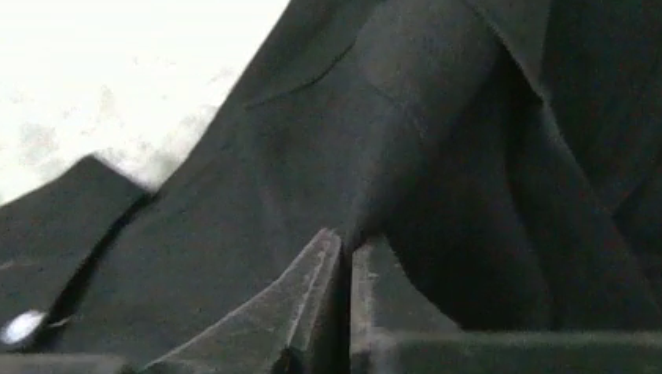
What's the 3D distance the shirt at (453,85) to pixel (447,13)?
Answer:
Around 1.9 cm
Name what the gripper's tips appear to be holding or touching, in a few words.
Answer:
Dark, folded fabric
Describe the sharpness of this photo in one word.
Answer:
Blurry
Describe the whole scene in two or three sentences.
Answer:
A dark, nearly black piece of fabric that looks like a garment fills most of the view, with folds and seams running across it. A pale, mottled surface shows at the upper left, and a shiny round button-like spot is at the lower left. The dark, pointed jaws of a gripper reach in from the bottom edge.
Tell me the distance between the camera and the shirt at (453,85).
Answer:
Around 15.6 cm
